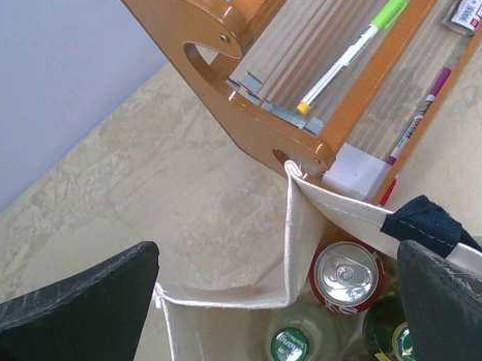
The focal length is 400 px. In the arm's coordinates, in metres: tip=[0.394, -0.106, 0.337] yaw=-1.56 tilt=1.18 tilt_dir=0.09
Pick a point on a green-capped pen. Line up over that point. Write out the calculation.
Green-capped pen: at (395, 3)
Spot straight below the gripper: (332, 293)
Error right in the picture ≈ 0.070 m
Error up in the picture ≈ 0.239 m
Picture right, in the arm's axes = (cos(yaw), sin(yaw)) = (cos(-1.56), sin(-1.56)) = (0.011, -1.000)
Picture up, in the arm's axes = (-sin(yaw), cos(yaw)) = (1.000, 0.011)
Move = error right × picture right + error up × picture up = 0.070 × (0.011, -1.000) + 0.239 × (1.000, 0.011) = (0.240, -0.067) m
New position = tip + move = (0.394, -0.106) + (0.240, -0.067) = (0.634, -0.173) m
Distance to move = √(0.240² + (-0.067)²) = 0.249 m
Lined up to begin with (within 0.02 m)? 0.249 ≥ 0.02, so no
